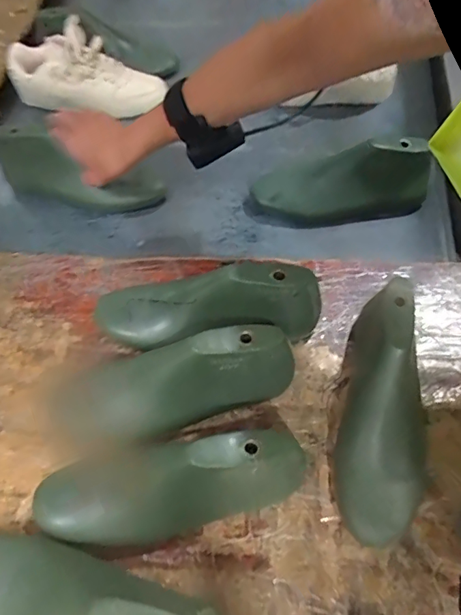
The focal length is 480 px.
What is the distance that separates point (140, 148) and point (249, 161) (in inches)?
8.33

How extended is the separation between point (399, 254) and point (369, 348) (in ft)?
0.773

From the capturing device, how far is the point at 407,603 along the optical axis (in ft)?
1.375

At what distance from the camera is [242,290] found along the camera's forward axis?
48.9 cm

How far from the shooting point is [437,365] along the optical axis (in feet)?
1.730

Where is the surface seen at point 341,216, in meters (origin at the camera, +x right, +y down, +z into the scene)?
(0.154, -0.127, 0.671)

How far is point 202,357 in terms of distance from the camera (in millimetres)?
446

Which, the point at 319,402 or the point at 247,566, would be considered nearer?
the point at 247,566

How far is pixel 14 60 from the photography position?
751 mm

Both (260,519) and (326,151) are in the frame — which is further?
(326,151)

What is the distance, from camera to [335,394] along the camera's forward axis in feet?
1.686

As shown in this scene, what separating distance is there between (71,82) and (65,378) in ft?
1.571

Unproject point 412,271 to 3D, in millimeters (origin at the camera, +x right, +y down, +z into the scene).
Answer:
(224, -44, 595)

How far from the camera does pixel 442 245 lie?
0.659 m

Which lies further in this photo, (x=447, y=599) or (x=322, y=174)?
(x=322, y=174)

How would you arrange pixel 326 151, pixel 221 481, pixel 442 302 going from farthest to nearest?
pixel 326 151 → pixel 442 302 → pixel 221 481

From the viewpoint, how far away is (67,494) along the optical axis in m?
0.456

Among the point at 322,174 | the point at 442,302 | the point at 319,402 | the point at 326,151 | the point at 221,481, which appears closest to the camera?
the point at 221,481

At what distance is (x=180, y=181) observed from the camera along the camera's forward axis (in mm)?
686

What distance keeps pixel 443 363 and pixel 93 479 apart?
0.386 m

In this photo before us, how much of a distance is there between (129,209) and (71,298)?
167 millimetres

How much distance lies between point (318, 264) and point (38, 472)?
0.391 meters

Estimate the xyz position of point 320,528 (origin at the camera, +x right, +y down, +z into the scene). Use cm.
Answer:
(8.5, 20.7, 45.2)
